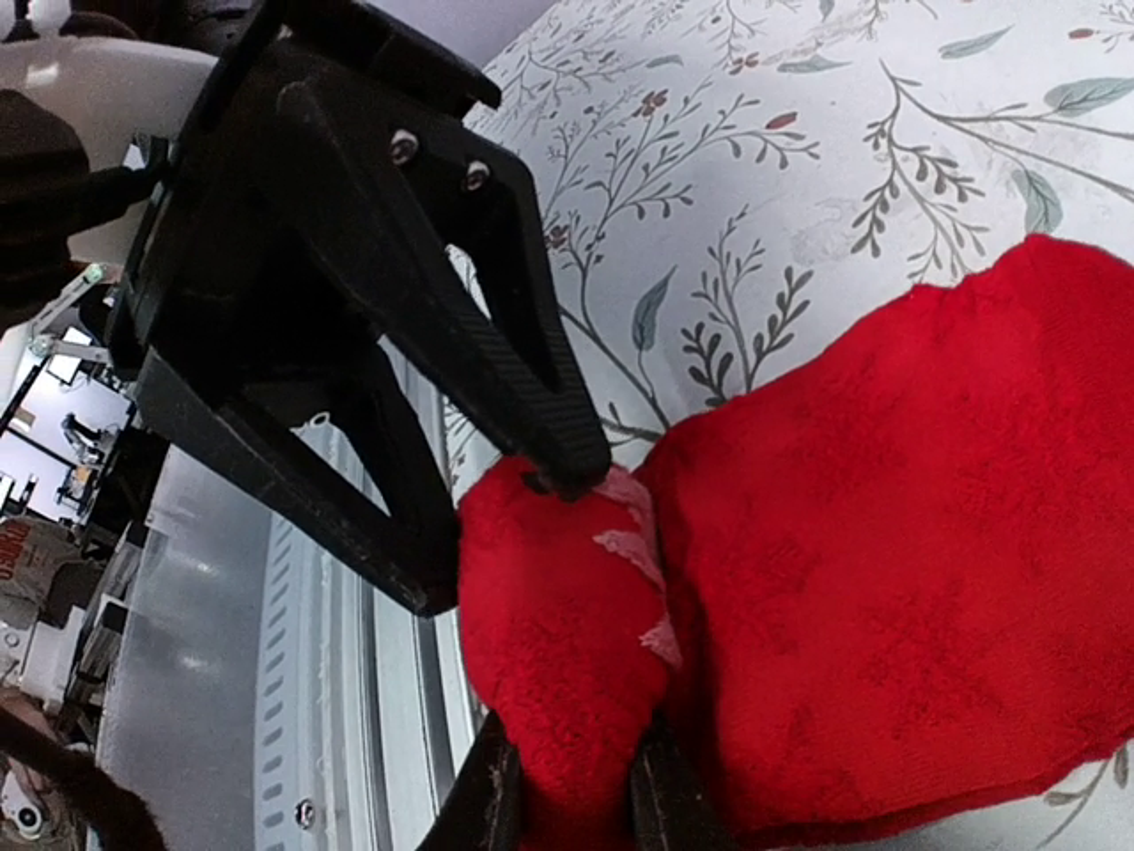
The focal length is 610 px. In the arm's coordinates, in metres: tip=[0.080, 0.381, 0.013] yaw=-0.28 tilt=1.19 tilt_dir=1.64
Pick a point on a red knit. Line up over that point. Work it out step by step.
Red knit: pixel (895, 527)
Where the gripper would land: (634, 735)
Offset right in the picture ≈ 0.056 m
Offset up in the picture ≈ 0.022 m
Picture right, in the arm's axes = (cos(yaw), sin(yaw)) = (cos(-0.28), sin(-0.28)) = (0.961, -0.276)
Picture up, in the arm's axes = (-sin(yaw), cos(yaw)) = (0.276, 0.961)
Move = offset right × picture right + offset up × picture up = 0.056 × (0.961, -0.276) + 0.022 × (0.276, 0.961) = (0.060, 0.006) m
Goal = tip + move = (0.080, 0.381) + (0.060, 0.006) = (0.140, 0.387) m
Length of the move = √(0.060² + 0.006²) = 0.060 m
Lined up before the move (within 0.02 m)? 0.060 ≥ 0.02, so no
